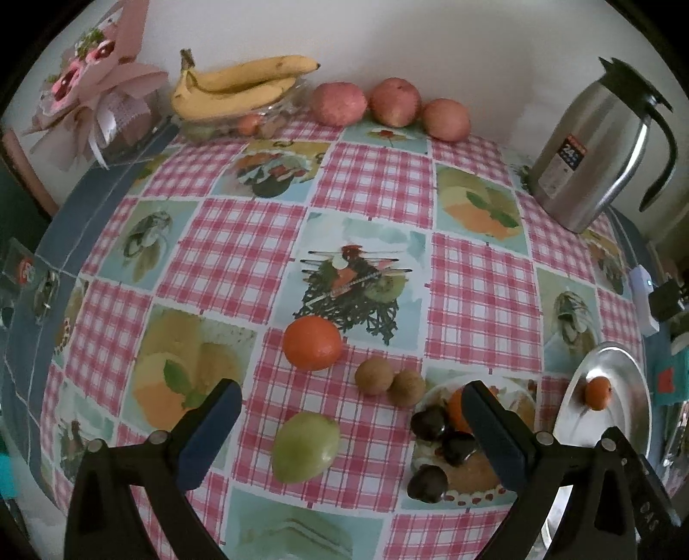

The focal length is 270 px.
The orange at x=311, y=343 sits 0.16 m from the camera.
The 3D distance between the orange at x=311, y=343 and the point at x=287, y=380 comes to 0.04 m.
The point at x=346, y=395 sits 0.18 m from the camera.
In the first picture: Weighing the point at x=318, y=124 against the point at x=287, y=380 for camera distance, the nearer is the point at x=287, y=380.
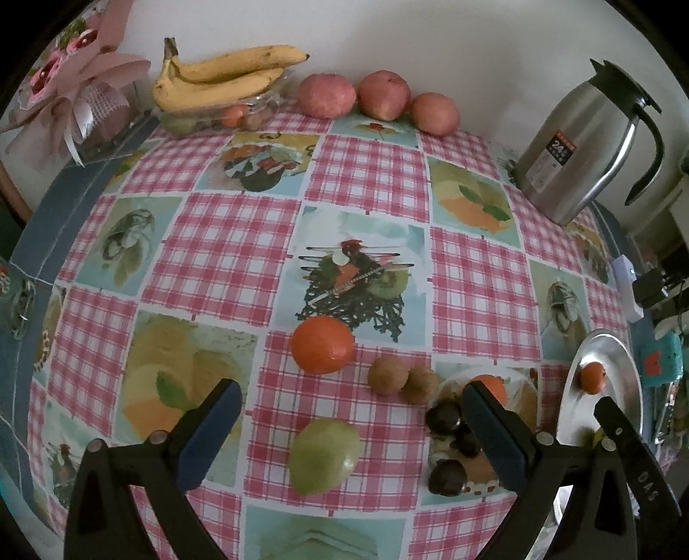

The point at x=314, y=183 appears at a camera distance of 0.24 m.
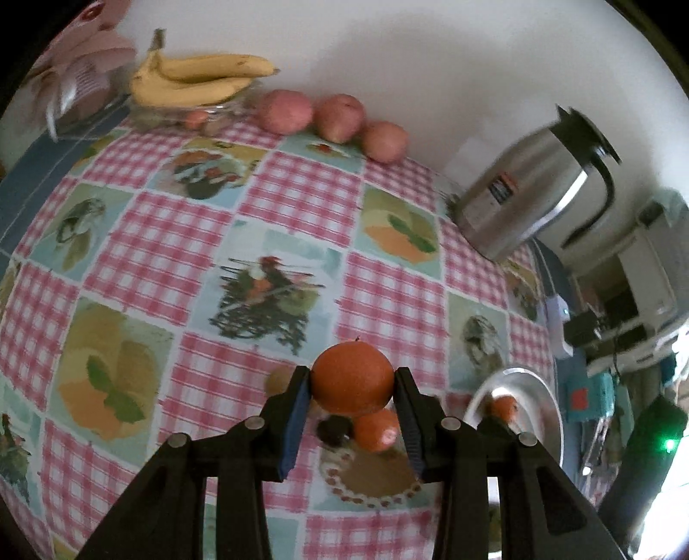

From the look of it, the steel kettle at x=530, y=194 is 0.26 m from the camera.
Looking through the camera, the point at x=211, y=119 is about 0.25 m away.
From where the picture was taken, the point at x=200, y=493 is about 0.05 m away.
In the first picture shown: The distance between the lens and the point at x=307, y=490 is 0.15 m.
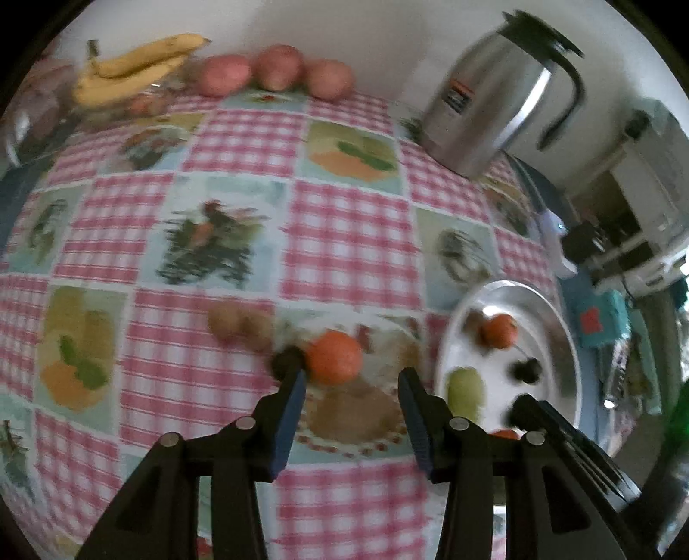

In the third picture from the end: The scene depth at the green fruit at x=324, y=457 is 0.13 m.
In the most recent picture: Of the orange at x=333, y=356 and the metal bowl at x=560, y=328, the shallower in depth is the orange.
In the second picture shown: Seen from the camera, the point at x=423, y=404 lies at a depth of 0.18 m.
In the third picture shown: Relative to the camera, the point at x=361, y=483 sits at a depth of 0.18 m.
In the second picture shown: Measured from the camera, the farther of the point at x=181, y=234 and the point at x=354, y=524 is the point at x=181, y=234.
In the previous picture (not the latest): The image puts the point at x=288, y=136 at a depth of 0.32 m.
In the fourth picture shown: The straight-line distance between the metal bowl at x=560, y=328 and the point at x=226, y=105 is 0.50 m.
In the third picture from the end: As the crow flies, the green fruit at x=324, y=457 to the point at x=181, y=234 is 0.22 m.
